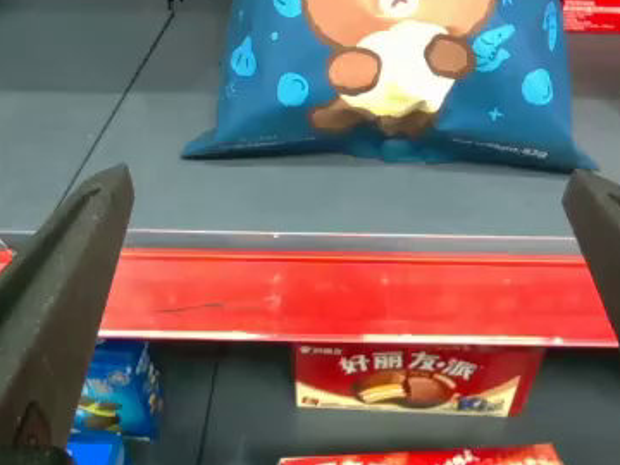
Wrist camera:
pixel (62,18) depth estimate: 45.7 cm.
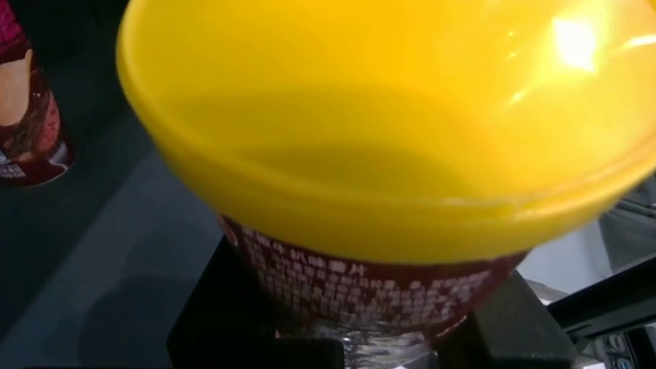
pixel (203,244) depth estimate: 29.7 cm.
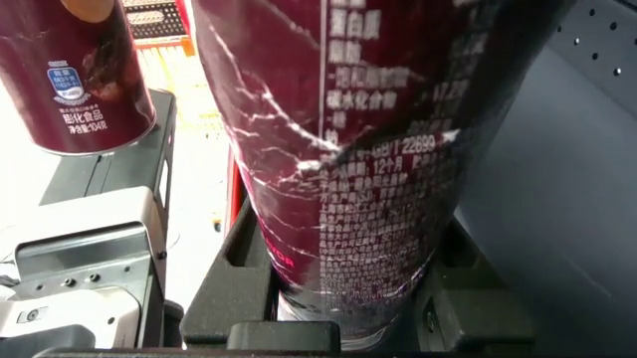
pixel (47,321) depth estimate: 30.1 cm.
